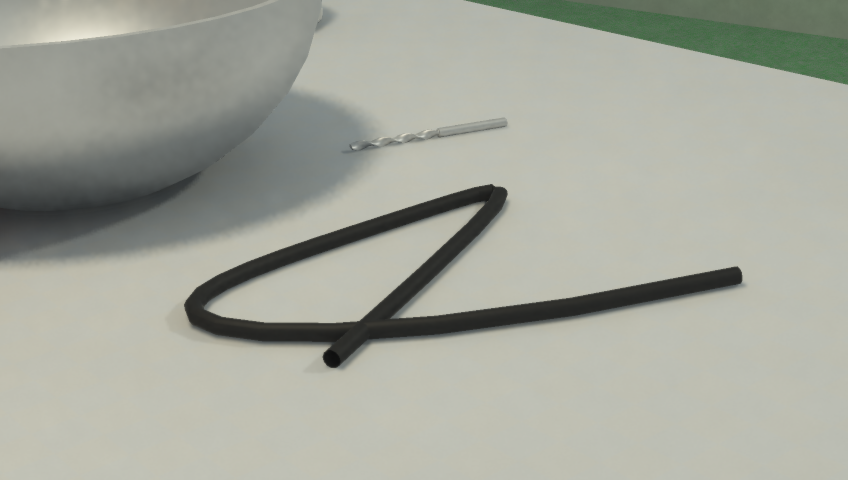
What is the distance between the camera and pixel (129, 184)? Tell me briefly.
Measured from the camera, pixel (129, 184) is 0.453 m away.

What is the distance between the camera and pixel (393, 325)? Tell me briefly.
Measured from the camera, pixel (393, 325) is 0.371 m away.

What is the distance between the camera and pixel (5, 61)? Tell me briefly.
Measured from the camera, pixel (5, 61) is 0.401 m away.

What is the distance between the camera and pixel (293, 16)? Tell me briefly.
Measured from the camera, pixel (293, 16) is 0.455 m away.

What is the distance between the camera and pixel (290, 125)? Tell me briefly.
Measured from the camera, pixel (290, 125) is 0.553 m away.

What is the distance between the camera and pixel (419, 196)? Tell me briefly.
Measured from the camera, pixel (419, 196) is 0.473 m away.

